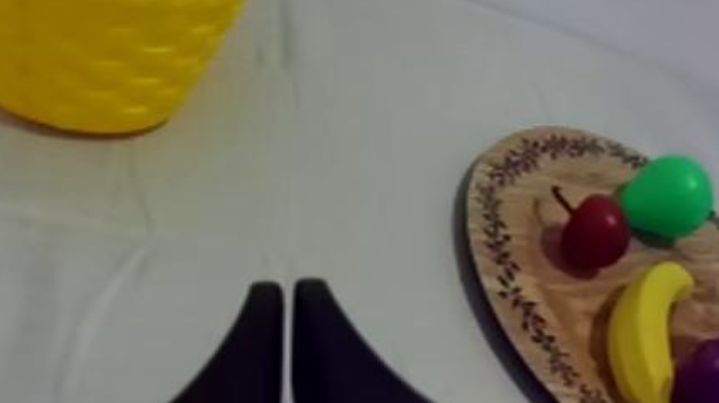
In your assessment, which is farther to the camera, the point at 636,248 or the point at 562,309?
the point at 636,248

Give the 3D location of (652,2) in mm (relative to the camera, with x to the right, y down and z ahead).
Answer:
(379, -247, 747)

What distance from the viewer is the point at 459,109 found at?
21.81 inches

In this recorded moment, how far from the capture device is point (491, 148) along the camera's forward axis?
49.9 centimetres

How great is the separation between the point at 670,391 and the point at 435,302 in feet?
0.52

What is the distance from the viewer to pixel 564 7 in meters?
0.75

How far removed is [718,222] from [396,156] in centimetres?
32.9

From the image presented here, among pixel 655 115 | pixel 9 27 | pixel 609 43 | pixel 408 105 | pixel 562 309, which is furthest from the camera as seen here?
pixel 609 43

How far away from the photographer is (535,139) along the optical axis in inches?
20.90

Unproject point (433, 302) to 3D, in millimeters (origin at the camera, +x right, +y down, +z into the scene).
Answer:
(45, 60, 387)

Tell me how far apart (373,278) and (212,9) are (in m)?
0.18

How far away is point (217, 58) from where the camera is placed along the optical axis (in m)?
0.50

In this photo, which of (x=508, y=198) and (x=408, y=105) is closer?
(x=508, y=198)

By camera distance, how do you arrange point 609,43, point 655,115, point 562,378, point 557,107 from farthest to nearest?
point 609,43 → point 655,115 → point 557,107 → point 562,378

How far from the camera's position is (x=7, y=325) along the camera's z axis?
0.28 metres

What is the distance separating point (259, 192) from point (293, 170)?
1.37 inches

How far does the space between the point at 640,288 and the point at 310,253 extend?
218 millimetres

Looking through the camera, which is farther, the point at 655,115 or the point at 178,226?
the point at 655,115

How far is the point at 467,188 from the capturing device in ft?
1.49

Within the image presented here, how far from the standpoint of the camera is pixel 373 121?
19.72 inches

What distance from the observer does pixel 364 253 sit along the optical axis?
397mm

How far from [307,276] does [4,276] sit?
6.60 inches

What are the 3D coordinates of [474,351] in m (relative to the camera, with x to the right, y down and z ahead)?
(0.067, 0.086, 0.368)
